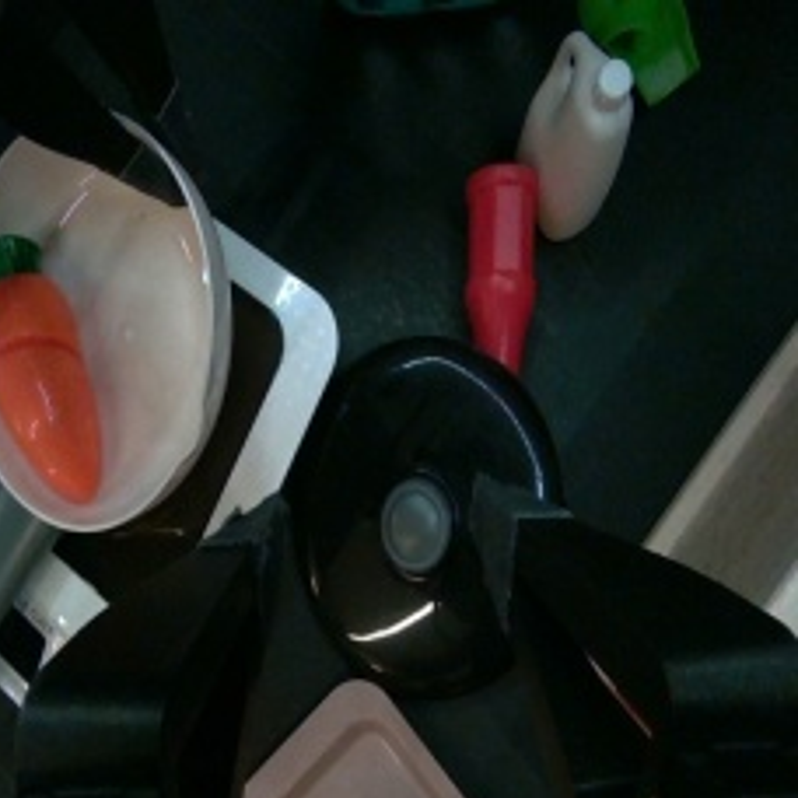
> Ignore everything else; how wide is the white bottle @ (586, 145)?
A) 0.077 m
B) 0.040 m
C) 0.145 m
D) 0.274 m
B)
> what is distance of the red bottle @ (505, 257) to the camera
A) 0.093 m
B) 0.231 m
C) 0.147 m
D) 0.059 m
B)
